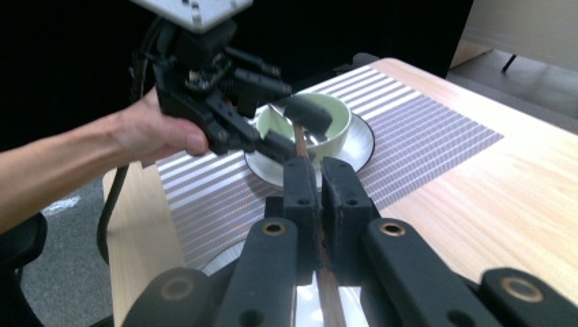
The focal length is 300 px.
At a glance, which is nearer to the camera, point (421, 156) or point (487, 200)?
point (487, 200)

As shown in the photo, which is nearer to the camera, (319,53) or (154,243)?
(154,243)

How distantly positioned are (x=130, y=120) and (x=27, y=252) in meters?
0.24

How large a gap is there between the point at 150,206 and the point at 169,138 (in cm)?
21.6

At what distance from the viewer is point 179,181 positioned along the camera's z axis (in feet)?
1.43

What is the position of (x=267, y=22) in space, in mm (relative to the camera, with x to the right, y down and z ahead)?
(-96, -659, 1388)

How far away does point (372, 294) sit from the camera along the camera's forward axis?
70mm

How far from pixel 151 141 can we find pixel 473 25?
1.78 metres

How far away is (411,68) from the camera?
591 mm

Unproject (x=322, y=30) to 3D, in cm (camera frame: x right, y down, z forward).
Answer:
(18.0, -69.7, 156.1)

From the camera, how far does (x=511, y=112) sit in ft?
1.48

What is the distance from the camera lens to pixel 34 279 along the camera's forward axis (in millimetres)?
1068

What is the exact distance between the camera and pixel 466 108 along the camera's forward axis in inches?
18.64

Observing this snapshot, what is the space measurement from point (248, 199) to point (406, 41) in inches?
57.52

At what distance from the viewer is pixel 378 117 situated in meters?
0.49

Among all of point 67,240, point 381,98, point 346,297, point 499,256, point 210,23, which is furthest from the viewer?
point 67,240

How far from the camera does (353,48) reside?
1.74m
